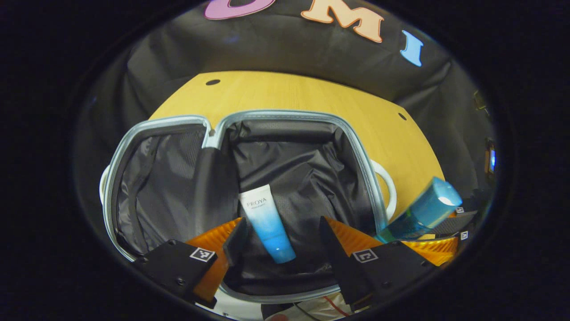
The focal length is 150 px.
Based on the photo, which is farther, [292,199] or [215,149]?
[292,199]

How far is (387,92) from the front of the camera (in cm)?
50.3

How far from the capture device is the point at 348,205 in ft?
0.668

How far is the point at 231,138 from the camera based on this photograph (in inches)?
8.92

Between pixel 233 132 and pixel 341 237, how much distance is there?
8.78 inches

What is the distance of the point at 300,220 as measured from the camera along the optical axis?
0.667 feet

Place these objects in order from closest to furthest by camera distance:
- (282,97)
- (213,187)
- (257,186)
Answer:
1. (213,187)
2. (257,186)
3. (282,97)

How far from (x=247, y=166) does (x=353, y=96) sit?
53.5cm

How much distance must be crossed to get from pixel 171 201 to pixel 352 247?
0.238 meters

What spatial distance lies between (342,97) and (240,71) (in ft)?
1.392

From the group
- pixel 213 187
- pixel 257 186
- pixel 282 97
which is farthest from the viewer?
pixel 282 97

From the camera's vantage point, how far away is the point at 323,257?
6.59 inches

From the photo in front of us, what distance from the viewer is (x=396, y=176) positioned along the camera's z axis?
0.304m

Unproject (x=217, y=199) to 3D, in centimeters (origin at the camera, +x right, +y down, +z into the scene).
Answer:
(-8.1, 4.9, 15.2)

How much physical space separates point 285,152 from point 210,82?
434 mm

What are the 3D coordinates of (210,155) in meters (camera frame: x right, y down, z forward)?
(-0.095, -0.012, 0.164)

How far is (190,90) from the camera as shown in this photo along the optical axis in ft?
1.157

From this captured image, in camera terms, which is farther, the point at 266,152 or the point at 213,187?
the point at 266,152

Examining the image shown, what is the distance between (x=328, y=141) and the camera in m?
0.264

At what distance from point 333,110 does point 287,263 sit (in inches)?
17.48

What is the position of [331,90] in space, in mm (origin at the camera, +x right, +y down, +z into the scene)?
(181, -323, 464)

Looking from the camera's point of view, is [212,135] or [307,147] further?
[307,147]

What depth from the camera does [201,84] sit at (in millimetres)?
375
